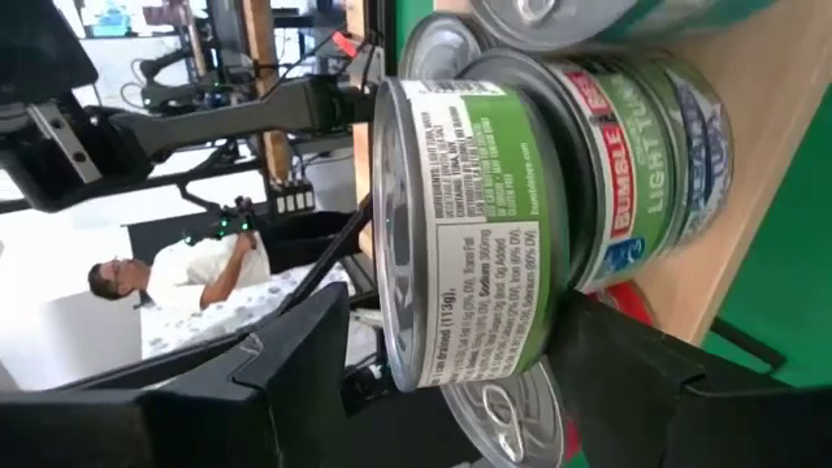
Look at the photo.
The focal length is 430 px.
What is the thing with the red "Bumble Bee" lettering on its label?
It's a can of light tuna.
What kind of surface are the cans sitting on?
A light wooden surface.
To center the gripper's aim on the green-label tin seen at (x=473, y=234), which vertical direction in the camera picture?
Looks like up.
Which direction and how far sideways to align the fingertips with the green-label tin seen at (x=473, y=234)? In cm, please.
Around 0.2 centimeters right.
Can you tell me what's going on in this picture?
A dark gripper is up close to a group of metal cans, with a person in a white shirt and some robotic equipment in the background.
